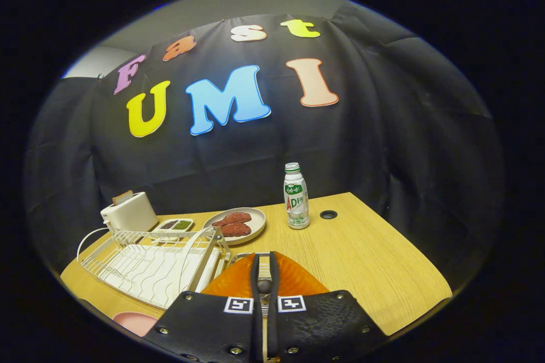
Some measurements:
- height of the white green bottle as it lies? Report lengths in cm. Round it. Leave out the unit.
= 19
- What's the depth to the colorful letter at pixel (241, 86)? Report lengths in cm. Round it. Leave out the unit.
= 53
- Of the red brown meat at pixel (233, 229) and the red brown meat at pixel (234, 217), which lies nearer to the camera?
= red brown meat at pixel (233, 229)
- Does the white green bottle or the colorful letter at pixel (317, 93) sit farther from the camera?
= colorful letter
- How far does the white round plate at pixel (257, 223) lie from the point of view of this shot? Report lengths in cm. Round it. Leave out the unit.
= 49
